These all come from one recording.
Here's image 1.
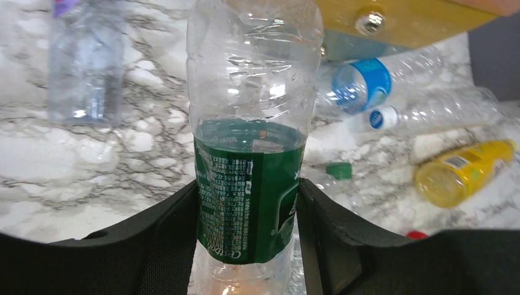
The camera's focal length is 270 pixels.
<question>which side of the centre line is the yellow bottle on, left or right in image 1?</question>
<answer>right</answer>
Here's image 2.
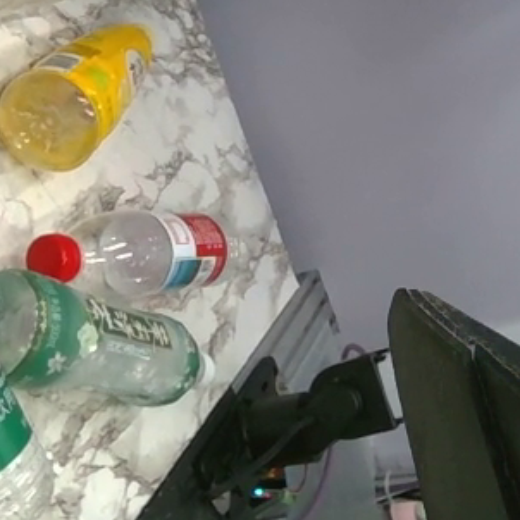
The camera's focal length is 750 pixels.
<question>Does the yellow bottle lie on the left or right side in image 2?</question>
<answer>left</answer>
